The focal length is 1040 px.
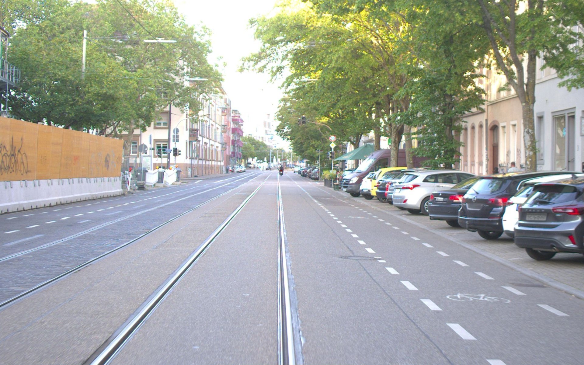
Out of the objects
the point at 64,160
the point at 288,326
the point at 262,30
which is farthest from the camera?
the point at 262,30

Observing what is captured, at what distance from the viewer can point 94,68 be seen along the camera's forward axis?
6729cm

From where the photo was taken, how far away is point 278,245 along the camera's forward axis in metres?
20.4

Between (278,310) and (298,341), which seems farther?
(278,310)

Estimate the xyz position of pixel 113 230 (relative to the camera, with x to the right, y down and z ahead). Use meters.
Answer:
(-4.29, 1.24, 25.40)

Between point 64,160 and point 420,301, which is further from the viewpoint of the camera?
point 64,160

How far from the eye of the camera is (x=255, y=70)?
157 feet

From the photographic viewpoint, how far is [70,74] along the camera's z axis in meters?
60.8

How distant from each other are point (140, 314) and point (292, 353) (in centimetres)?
259

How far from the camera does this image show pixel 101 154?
158 ft

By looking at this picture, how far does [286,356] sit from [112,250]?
37.4 feet

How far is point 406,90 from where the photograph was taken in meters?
46.0

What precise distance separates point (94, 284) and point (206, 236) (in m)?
9.19

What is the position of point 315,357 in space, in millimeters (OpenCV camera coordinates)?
(206, 1438, 8431)

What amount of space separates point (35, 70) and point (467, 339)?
54923 millimetres

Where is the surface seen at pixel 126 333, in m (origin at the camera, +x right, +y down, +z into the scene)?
(-1.52, 1.43, 9.67)

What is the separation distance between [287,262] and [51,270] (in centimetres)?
378

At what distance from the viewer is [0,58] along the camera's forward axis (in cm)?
5375

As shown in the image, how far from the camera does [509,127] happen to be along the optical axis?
4962 cm

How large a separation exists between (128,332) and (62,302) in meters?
2.53

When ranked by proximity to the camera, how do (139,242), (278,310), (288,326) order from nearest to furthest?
(288,326) → (278,310) → (139,242)

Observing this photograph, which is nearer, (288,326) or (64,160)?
(288,326)

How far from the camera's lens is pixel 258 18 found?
56.2m
